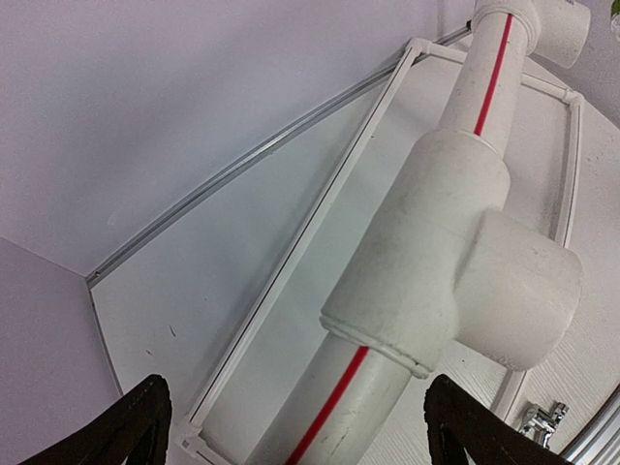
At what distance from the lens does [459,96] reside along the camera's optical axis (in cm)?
9.7

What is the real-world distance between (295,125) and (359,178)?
0.18m

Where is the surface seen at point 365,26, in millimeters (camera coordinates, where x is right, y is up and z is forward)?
(123, 384, 548)

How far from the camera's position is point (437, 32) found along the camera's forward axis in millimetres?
651

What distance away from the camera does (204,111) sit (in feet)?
1.70

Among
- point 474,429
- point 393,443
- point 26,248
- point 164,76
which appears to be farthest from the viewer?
point 26,248

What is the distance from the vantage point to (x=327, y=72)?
23.36 inches

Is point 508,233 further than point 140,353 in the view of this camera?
No

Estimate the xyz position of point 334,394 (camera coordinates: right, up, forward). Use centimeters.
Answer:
(0.8, -3.9, 6.9)

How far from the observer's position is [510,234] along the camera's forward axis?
0.226ft

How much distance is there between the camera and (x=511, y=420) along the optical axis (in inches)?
13.00

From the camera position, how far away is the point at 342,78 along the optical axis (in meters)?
0.62

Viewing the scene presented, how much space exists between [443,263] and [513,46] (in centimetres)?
10.3

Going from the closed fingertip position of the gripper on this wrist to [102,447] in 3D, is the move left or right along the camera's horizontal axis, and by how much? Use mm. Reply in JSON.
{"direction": "left", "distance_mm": 45}

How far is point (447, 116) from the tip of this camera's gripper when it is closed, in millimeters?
99

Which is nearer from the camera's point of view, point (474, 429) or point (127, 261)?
point (474, 429)

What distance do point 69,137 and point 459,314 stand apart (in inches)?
20.98

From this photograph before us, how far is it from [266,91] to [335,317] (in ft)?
1.80

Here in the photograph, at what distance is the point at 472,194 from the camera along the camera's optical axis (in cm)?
7.6

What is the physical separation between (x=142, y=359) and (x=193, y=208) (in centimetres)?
29.4

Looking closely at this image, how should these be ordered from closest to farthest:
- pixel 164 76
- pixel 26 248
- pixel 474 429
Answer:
pixel 474 429, pixel 164 76, pixel 26 248

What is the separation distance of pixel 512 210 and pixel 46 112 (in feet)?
2.36

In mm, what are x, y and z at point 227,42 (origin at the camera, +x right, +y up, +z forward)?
(-114, 281, 442)

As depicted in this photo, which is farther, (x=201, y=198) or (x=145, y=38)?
(x=201, y=198)

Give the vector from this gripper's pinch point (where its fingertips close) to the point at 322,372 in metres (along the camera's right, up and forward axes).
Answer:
(0.005, 0.017, -0.020)

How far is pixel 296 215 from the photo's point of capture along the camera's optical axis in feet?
1.78

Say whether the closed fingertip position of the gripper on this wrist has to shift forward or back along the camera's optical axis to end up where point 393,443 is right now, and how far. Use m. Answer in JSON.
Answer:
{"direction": "forward", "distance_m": 0.270}
